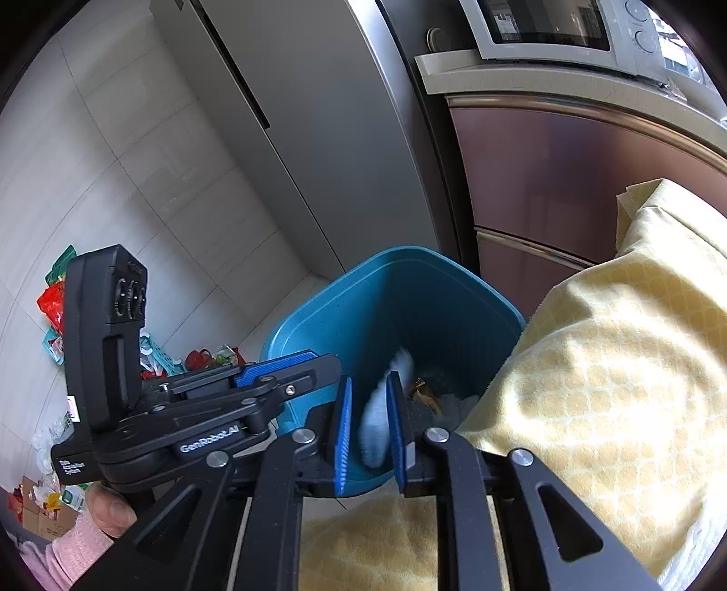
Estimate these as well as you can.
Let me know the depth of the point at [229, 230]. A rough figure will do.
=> 113 cm from the camera.
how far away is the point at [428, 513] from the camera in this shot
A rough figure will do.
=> I'd say 9 cm.
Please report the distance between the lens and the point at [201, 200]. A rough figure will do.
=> It's 98 cm away.
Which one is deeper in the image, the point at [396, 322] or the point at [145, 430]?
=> the point at [396, 322]
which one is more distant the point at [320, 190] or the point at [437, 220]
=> The point at [320, 190] is farther.
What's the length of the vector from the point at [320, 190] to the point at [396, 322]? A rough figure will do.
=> It's about 61 cm.
